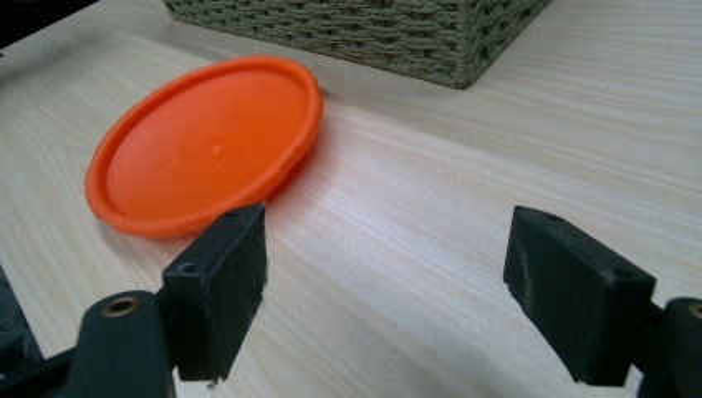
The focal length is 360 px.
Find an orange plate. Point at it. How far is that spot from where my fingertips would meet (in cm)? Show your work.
Where the fingertips would meet: pixel (378, 220), depth ≈ 11.2 cm
Orange plate: pixel (201, 150), depth ≈ 23.4 cm
Forward = object depth - fingertip depth = 23.4 - 11.2 = 12.2 cm
Right of the fingertips ≈ -10.6 cm
Down from the fingertips ≈ -3.8 cm
Straight-line distance = √(forward² + right² + down²) = √(12.2² + (-10.6)² + (-3.8)²) = 16.6 cm
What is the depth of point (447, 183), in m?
0.180
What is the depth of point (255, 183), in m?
0.180
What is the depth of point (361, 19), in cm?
23.7
